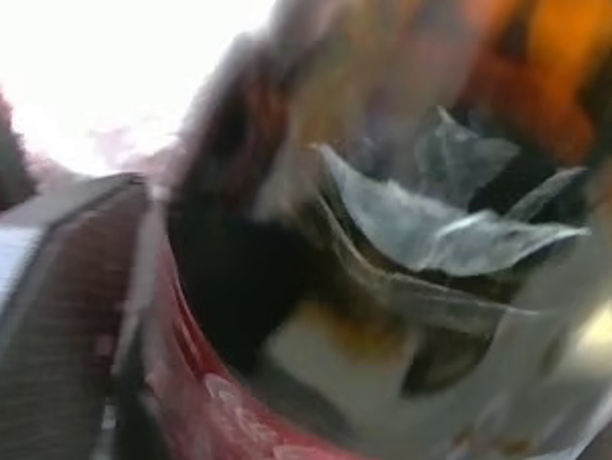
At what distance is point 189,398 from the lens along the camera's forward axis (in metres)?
0.078

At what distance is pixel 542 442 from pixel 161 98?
0.213 feet

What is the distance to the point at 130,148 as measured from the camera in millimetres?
104

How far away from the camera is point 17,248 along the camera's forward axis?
7.7 centimetres

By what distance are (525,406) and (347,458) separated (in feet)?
0.051

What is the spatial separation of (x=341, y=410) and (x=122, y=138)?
0.171 ft

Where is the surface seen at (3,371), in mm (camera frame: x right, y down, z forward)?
(-24, 11, 67)

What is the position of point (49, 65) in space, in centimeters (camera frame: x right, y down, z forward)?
(-3.4, -2.2, 10.7)

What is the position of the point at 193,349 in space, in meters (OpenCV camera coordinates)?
(-0.010, 0.011, 0.074)

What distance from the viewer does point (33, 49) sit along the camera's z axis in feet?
0.352

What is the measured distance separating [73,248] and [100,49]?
1.58 inches

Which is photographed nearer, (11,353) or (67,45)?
(11,353)

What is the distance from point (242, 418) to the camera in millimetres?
73

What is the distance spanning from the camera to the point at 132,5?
11.3 cm

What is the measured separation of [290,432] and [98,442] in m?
0.027

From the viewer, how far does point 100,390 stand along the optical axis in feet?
0.284

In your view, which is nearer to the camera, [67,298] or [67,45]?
[67,298]

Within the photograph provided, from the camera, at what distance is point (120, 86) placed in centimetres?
10.7

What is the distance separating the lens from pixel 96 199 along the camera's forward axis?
0.089 meters
